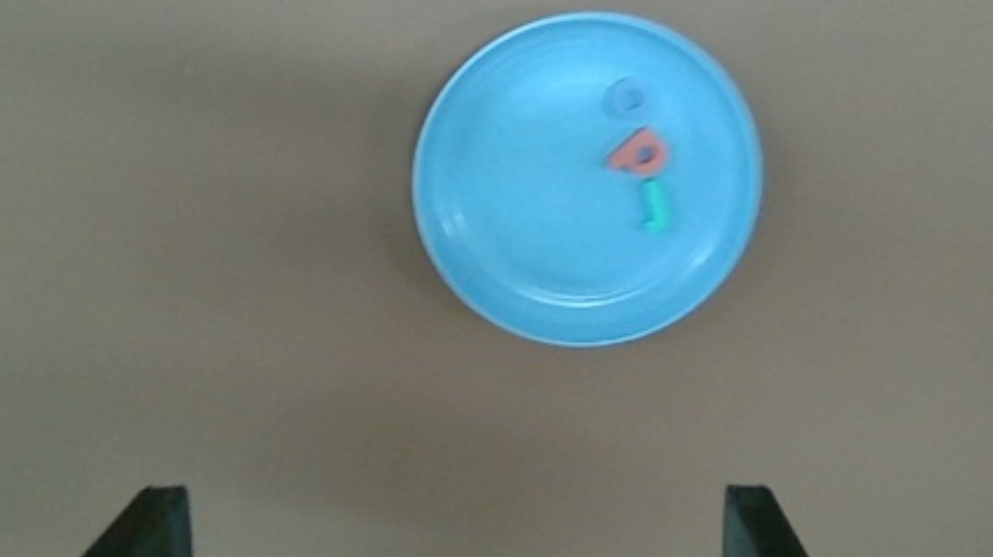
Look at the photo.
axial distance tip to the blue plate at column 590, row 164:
37 centimetres
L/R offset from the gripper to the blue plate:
right: 5 centimetres
